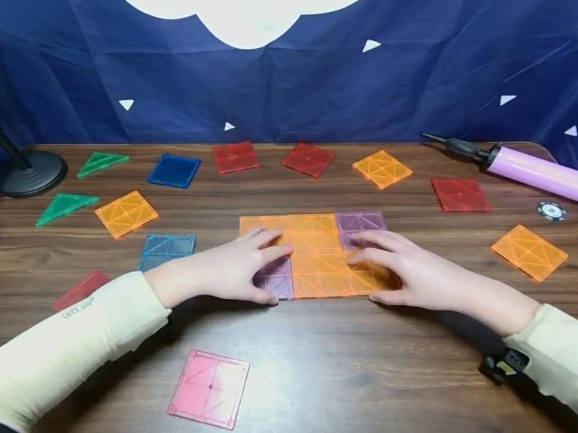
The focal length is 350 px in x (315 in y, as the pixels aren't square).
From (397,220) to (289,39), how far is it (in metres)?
0.343

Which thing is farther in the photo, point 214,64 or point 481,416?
point 214,64

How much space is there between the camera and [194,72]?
52.8 cm

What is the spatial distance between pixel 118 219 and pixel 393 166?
1.569 feet

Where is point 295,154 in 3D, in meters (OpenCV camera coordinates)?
(0.012, -0.130, 0.660)

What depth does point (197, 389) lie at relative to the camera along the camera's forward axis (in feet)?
1.333

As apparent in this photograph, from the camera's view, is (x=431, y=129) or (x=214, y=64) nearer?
(x=214, y=64)

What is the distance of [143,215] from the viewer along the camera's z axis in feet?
1.807

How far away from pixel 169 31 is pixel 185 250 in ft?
1.133

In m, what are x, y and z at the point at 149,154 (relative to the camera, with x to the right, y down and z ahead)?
(-0.266, -0.132, 0.650)

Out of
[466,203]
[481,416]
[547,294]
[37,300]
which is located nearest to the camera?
[481,416]

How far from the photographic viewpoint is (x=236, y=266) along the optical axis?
0.418m

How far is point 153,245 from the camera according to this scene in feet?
1.713

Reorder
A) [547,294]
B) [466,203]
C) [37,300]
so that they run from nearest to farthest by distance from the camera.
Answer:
[37,300]
[547,294]
[466,203]

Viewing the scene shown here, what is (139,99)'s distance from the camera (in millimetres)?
573

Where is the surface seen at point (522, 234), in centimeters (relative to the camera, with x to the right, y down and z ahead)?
(34.9, 3.0, 56.2)

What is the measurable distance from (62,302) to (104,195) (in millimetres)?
203

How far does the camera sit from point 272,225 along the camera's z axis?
55.1 cm

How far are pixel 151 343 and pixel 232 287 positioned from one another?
145 mm

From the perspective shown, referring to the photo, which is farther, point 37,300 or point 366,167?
point 366,167

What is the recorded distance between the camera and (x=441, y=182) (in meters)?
0.632

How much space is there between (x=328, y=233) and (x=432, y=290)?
182 millimetres

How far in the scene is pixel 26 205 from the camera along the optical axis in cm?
55.8
